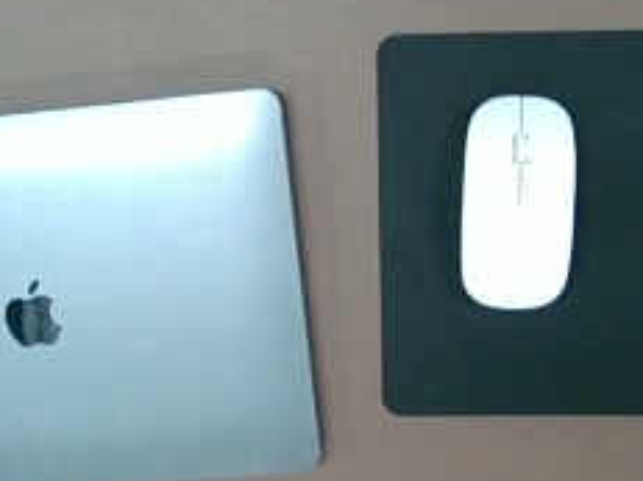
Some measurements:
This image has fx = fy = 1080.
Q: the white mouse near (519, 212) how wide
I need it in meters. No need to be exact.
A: Approx. 0.06 meters.
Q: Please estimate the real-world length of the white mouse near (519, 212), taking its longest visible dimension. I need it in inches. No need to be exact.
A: Approx. 4 inches.
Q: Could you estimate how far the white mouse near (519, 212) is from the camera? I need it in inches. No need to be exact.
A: Approx. 22 inches.
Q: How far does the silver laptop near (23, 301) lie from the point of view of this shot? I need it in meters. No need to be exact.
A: Approx. 0.59 meters.
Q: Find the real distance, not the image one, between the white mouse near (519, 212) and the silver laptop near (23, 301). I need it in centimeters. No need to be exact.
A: Approx. 27 centimeters.
